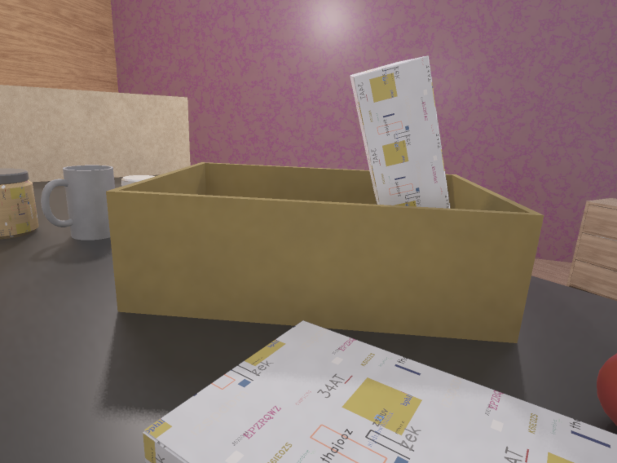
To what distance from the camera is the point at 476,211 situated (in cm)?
33.7

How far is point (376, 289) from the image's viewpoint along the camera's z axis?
362 millimetres

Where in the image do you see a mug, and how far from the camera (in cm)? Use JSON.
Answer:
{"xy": [83, 200], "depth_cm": 58.4}

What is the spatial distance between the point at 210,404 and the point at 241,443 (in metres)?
0.037

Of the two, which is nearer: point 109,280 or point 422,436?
point 422,436

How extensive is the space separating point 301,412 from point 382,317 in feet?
0.503

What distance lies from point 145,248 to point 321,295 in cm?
17.0

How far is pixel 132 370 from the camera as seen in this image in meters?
0.302

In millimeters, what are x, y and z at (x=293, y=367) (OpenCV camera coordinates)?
(-11, 95, 279)

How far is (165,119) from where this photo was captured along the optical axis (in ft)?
4.073

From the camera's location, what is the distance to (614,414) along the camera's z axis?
253 mm

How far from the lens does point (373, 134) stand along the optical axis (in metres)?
0.342

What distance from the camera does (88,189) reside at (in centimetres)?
58.2

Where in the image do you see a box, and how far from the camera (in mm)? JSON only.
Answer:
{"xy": [402, 134], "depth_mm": 340}

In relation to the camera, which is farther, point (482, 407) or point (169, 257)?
point (169, 257)

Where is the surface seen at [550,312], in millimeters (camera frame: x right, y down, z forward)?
(260, 87, 430)

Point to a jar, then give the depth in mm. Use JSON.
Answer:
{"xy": [5, 204], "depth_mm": 575}

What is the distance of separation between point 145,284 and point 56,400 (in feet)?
0.426

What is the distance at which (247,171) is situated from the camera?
597 millimetres

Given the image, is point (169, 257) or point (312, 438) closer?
point (312, 438)
